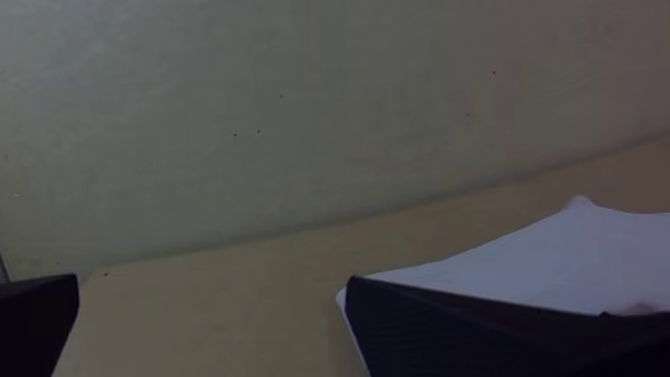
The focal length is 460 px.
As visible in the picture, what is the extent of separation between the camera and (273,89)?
0.549m

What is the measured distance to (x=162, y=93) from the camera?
523mm

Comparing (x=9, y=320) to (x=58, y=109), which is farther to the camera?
(x=58, y=109)

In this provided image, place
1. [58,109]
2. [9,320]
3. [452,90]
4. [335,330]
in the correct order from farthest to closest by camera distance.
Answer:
[452,90], [58,109], [335,330], [9,320]

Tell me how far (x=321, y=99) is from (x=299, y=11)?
4.44 inches

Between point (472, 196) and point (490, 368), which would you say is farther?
point (472, 196)

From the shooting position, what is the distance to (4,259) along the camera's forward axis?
53.8 cm

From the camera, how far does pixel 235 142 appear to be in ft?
1.828

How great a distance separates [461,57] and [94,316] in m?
0.532

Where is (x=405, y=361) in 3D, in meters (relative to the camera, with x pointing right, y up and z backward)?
(0.015, -0.033, -0.085)

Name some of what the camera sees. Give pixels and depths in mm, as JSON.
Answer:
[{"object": "shirt", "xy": [591, 263], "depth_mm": 341}]

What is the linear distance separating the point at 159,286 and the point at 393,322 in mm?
389

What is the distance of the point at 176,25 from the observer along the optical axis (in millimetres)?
504

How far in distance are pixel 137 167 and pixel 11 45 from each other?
0.241 meters

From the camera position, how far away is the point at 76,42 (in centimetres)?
48.2

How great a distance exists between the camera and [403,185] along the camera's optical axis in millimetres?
611

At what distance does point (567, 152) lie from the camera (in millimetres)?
639

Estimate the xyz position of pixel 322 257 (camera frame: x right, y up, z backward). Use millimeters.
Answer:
(-11, -68, -450)
